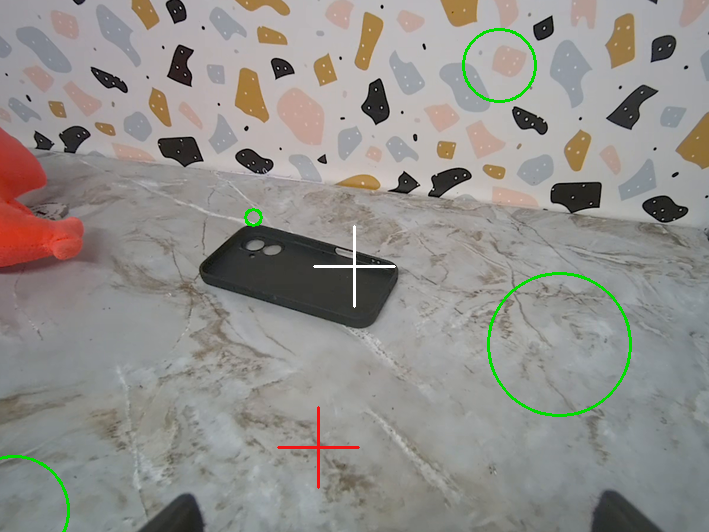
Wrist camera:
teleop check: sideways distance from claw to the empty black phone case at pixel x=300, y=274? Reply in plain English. Measured left/right from the fingertips, the empty black phone case at pixel x=300, y=274 sits 7.9 cm to the left.
